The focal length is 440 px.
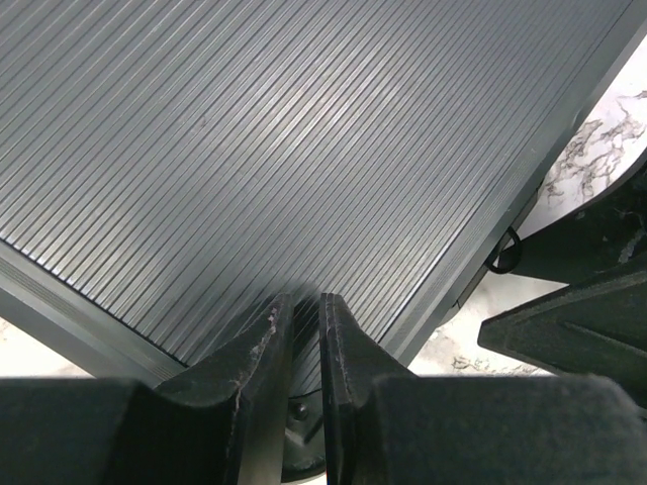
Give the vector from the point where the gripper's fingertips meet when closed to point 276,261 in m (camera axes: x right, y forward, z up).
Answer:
(-0.011, 0.001, 0.014)

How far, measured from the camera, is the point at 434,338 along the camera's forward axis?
283mm

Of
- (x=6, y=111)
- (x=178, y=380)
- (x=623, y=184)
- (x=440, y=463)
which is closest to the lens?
(x=440, y=463)

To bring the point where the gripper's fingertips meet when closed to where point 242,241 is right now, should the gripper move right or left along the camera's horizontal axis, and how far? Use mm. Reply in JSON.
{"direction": "left", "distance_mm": 22}

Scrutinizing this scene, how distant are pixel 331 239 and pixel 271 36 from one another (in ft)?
0.23

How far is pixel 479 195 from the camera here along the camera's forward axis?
0.17 meters

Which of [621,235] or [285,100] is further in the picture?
[621,235]

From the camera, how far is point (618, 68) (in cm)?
19.4

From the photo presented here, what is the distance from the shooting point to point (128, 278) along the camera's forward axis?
0.452 feet

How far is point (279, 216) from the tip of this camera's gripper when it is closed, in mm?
31

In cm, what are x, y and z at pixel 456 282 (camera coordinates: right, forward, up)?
(5.2, 17.0, -1.6)

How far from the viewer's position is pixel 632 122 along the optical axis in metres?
0.32

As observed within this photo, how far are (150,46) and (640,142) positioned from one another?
1.152ft

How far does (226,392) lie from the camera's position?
67 mm

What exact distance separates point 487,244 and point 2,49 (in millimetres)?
173

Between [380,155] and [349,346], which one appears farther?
[380,155]

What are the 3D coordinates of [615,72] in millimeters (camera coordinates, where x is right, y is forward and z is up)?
(131, 193, 76)

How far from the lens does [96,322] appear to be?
0.14 meters

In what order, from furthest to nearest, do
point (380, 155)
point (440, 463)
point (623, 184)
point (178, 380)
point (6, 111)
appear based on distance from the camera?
point (623, 184) > point (380, 155) > point (6, 111) > point (178, 380) > point (440, 463)

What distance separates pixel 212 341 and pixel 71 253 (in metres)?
0.05

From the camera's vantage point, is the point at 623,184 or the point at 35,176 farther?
the point at 623,184

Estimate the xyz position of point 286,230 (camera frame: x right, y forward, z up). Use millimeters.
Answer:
(-13, 151, 4)

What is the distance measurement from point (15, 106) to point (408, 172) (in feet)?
0.41

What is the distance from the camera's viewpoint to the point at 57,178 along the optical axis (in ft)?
0.43

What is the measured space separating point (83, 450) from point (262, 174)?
0.404ft

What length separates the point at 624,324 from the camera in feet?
0.55

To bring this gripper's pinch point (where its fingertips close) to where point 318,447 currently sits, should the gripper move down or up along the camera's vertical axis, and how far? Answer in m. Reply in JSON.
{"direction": "down", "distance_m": 0.053}
